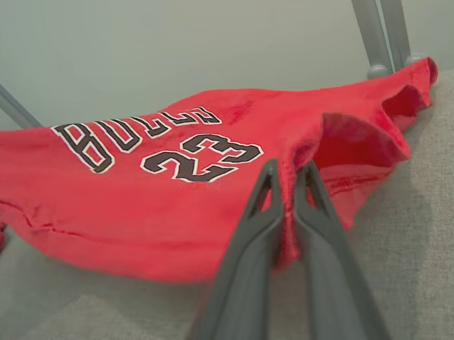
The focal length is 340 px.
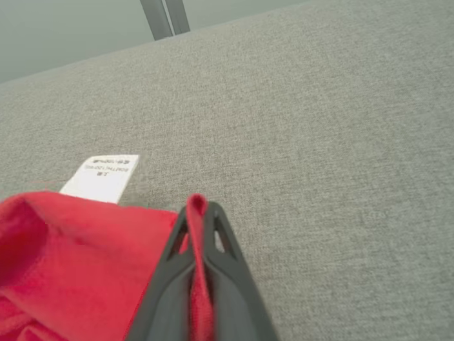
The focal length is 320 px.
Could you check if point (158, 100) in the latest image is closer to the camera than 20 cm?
No.

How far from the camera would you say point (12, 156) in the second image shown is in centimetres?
22.8 cm.

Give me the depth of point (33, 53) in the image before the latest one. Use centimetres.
86.3 cm.

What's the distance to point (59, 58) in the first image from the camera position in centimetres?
84.4 cm.

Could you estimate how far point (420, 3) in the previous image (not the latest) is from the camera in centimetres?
47.1 cm.

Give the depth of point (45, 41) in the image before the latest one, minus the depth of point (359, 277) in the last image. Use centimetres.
68.7 cm.

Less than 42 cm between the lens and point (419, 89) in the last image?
Yes.

